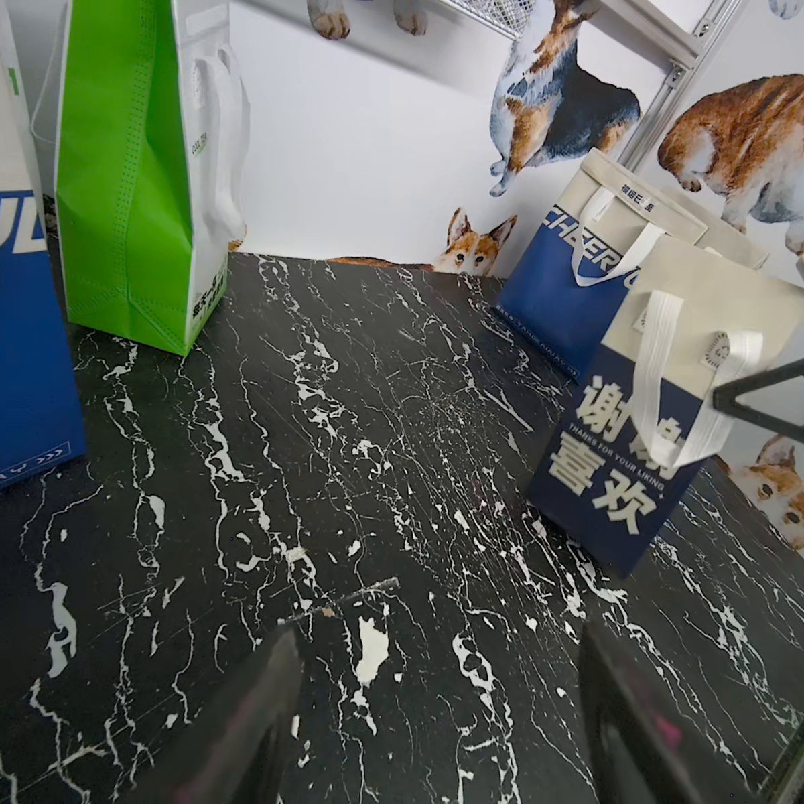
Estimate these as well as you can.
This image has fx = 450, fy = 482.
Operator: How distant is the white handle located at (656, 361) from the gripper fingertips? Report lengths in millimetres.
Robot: 333
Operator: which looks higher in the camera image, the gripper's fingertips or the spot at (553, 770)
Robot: the gripper's fingertips
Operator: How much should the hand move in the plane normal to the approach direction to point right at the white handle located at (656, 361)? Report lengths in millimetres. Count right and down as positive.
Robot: 175, 57
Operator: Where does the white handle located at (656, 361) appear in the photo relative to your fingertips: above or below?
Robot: above
